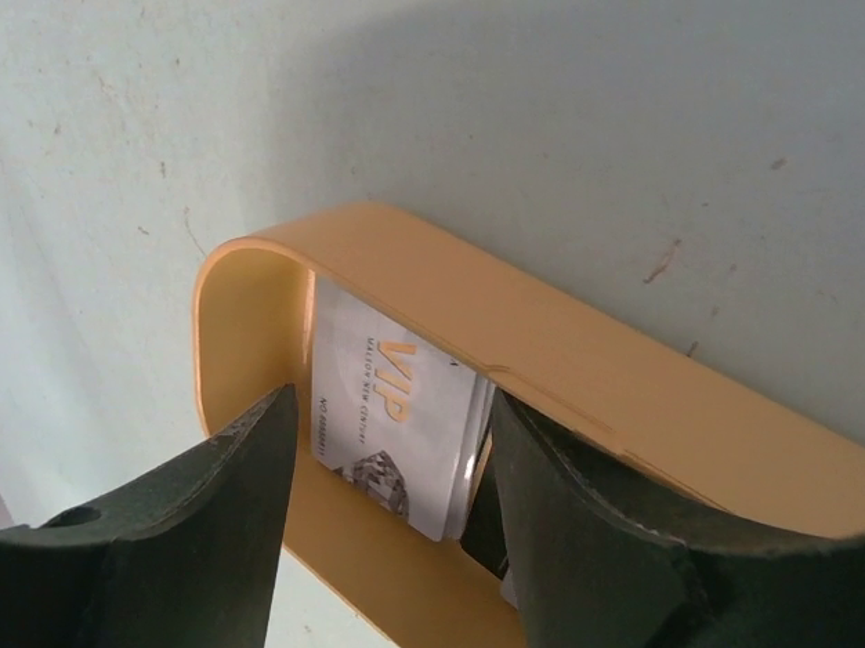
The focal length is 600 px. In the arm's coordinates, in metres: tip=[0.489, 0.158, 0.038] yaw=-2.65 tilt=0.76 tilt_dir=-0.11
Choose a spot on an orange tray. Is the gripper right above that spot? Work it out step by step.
Orange tray: at (583, 362)
Spot straight below the gripper: (418, 381)
Offset right in the image ≈ 0.045 m
Offset up in the image ≈ 0.027 m
Image right, in the arm's axes = (cos(yaw), sin(yaw)) = (cos(-2.65), sin(-2.65)) = (-0.882, -0.472)
Image up, in the arm's axes = (-sin(yaw), cos(yaw)) = (0.472, -0.882)
Move = offset right · image right + offset up · image up = 0.045 · (-0.882, -0.472) + 0.027 · (0.472, -0.882) = (-0.027, -0.045) m
New position = tip + move = (0.489, 0.158) + (-0.027, -0.045) = (0.462, 0.113) m
Length of the move = √((-0.027)² + (-0.045)²) = 0.052 m
Lined up (within 0.02 m)? 0.052 ≥ 0.02, so no
